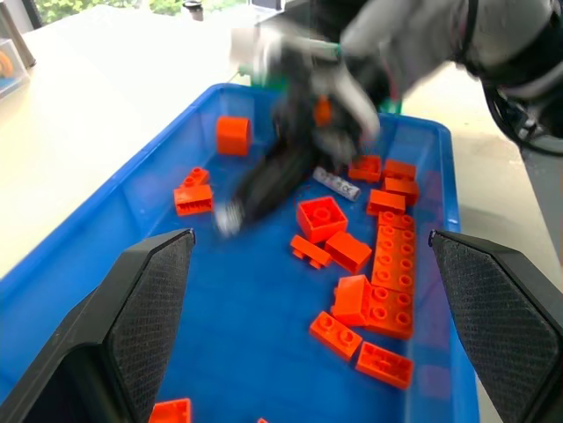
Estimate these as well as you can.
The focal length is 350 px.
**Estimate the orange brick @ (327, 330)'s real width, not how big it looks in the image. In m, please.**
The orange brick @ (327, 330) is roughly 0.016 meters across.

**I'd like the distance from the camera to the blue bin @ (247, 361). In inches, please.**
The distance from the camera to the blue bin @ (247, 361) is 8.4 inches.

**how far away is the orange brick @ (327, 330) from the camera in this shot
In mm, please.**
In camera coordinates, the orange brick @ (327, 330) has a depth of 216 millimeters.

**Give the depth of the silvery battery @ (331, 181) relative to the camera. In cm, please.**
In this image, the depth of the silvery battery @ (331, 181) is roughly 32.6 centimeters.

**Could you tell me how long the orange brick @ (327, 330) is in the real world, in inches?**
The length of the orange brick @ (327, 330) is about 1.2 inches.

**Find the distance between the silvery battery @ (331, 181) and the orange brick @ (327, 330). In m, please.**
The direct distance between the silvery battery @ (331, 181) and the orange brick @ (327, 330) works out to 0.152 meters.

